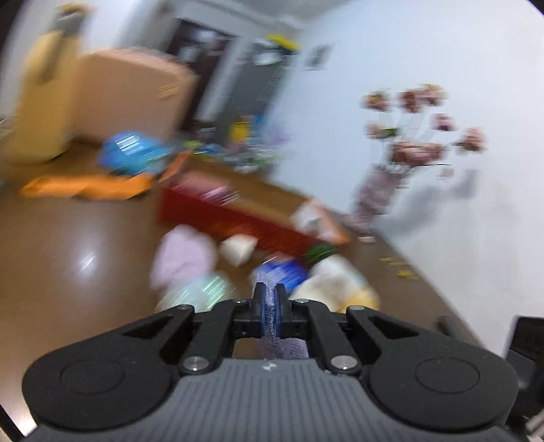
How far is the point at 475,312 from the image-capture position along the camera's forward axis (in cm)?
56.3

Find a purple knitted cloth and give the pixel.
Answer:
(272,307)

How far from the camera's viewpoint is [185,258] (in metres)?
0.270

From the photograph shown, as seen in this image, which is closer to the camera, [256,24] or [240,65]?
[240,65]

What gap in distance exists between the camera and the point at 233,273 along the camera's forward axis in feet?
1.147

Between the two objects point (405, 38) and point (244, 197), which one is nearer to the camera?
point (244, 197)

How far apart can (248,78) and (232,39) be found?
1915 millimetres

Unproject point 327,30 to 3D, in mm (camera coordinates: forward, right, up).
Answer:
(2023, 588, 2047)

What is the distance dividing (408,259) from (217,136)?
9.193ft

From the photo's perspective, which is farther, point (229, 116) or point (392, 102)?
point (229, 116)

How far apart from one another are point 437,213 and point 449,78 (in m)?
0.635

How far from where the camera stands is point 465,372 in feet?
0.142

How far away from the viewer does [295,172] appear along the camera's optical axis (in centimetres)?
191.4

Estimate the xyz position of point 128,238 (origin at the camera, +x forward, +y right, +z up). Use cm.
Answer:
(30.4, -19.2, -1.6)

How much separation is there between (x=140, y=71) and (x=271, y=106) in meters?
2.700

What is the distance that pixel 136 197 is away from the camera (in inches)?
15.76

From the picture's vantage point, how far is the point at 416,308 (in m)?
0.515

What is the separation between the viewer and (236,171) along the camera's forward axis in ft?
1.821
